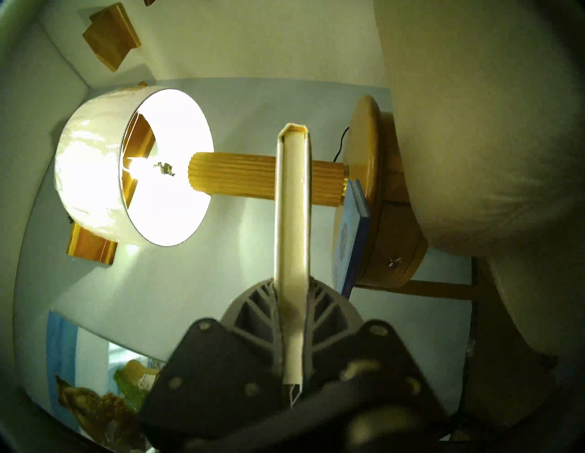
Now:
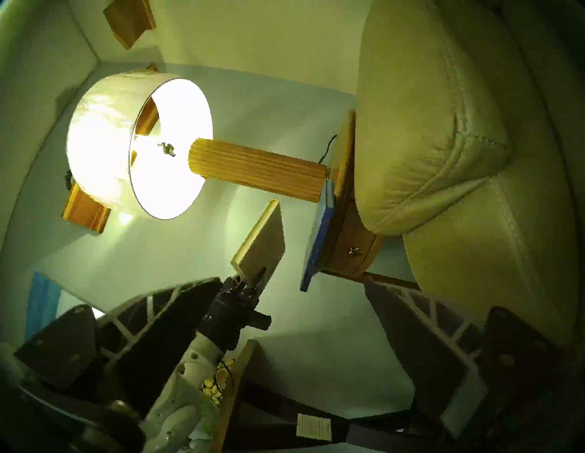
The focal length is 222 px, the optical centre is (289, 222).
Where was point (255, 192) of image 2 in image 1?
[266, 203]
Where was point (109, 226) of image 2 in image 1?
[118, 257]
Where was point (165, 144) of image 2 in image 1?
[161, 164]
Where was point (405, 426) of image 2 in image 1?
[452, 432]
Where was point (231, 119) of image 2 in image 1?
[231, 128]
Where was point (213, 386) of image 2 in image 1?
hidden
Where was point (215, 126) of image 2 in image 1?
[214, 138]
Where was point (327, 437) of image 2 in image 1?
out of view
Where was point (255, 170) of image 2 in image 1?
[264, 180]
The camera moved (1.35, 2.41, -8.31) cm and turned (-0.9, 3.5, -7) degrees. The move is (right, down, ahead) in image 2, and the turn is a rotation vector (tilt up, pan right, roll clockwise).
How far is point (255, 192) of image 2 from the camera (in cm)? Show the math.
Match in image 1: (266, 203)
Lens distortion: small
Without the rotation = (266, 203) rotated by (0.9, -3.5, 7) degrees = (255, 196)
Disparity in y = 196 - 192 = 4 px, too small to triangulate
Depth ≈ 105.3 cm
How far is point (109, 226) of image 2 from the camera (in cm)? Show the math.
Match in image 1: (118, 257)
Lens distortion: too large to triangulate
Depth ≈ 97.6 cm
